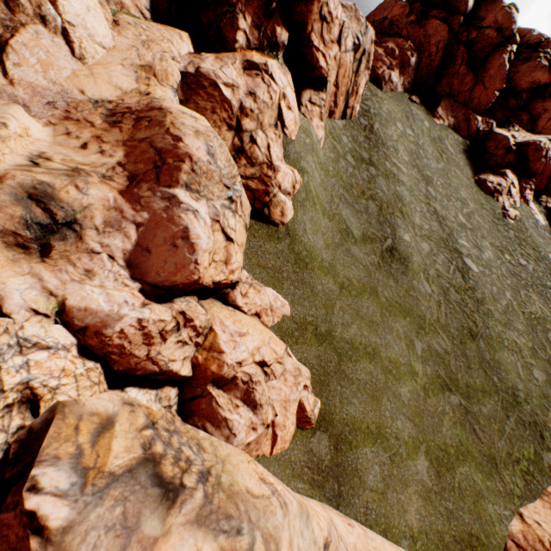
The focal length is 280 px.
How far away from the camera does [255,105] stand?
13.0 meters

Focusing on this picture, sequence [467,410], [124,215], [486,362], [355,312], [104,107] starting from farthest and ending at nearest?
[486,362] → [467,410] → [355,312] → [104,107] → [124,215]

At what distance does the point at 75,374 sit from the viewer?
20.5 ft

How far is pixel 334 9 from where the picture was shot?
16.2m

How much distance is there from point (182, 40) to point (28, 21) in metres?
7.13

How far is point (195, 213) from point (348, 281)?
385 inches

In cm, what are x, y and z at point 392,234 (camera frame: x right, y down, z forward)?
(776, -272, 1833)

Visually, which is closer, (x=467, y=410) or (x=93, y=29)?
(x=93, y=29)

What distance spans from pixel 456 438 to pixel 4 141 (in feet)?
70.0

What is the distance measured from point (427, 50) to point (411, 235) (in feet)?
81.2

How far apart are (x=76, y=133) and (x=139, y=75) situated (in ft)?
13.5

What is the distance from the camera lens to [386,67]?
92.3ft

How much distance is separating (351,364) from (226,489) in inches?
316

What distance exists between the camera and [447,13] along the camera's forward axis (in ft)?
99.0

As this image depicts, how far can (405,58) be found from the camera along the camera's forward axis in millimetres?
28359

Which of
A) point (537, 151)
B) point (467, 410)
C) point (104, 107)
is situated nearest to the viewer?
point (104, 107)

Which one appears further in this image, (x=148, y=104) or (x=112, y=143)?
(x=148, y=104)

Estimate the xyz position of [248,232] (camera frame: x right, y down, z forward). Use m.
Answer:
(-1.21, -1.94, 12.29)

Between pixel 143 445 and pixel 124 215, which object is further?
pixel 124 215

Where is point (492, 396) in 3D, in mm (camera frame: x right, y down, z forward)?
(13044, 7258, 16531)

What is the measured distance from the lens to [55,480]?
4.57 meters

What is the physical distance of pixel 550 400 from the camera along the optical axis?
17.9 m

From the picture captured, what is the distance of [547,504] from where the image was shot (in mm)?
13969
